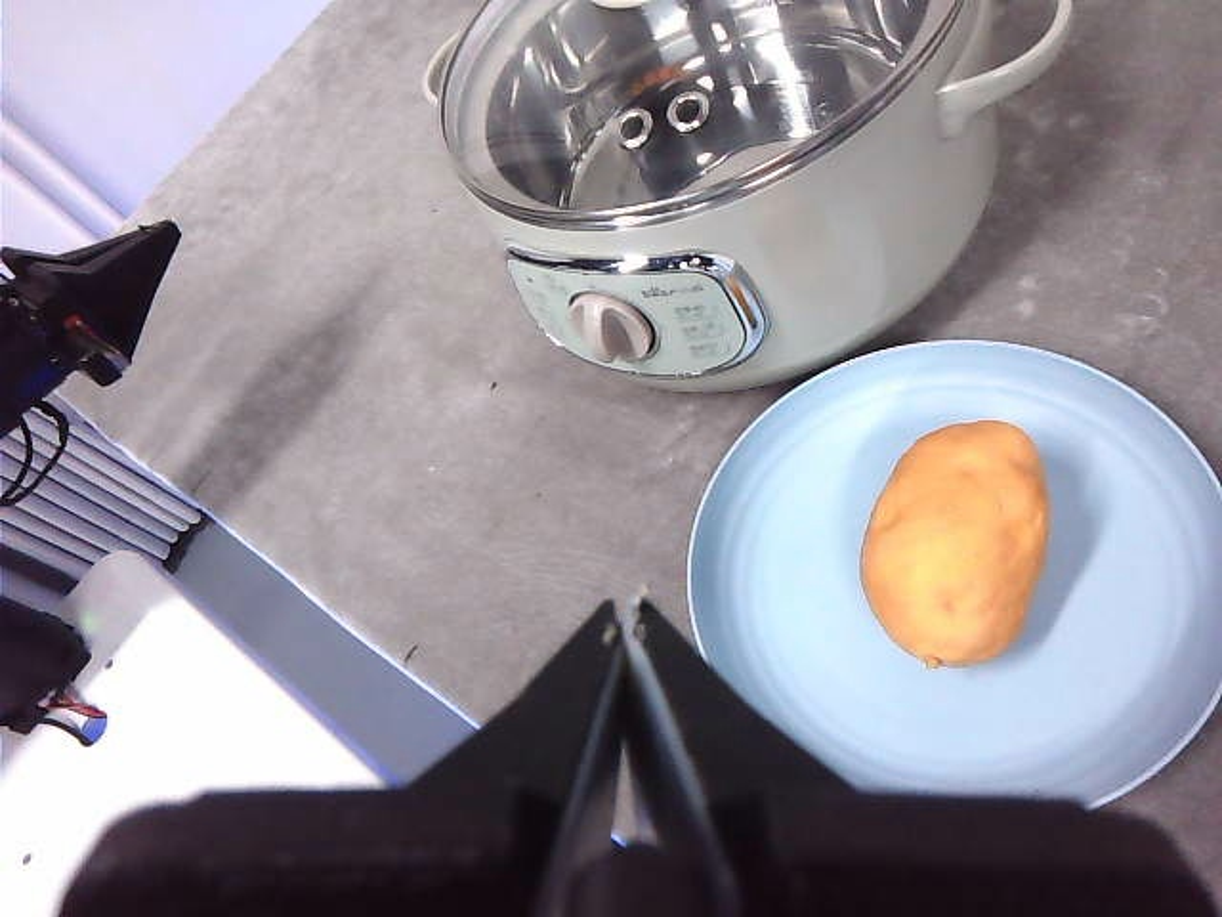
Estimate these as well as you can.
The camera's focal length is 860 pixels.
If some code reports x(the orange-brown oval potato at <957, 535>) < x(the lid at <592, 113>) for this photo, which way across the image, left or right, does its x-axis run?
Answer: left
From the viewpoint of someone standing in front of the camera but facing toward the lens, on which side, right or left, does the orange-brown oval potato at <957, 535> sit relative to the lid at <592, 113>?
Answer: left
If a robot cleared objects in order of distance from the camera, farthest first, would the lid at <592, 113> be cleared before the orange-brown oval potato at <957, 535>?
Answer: yes
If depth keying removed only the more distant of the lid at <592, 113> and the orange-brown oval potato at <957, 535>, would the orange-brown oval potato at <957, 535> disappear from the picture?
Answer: no
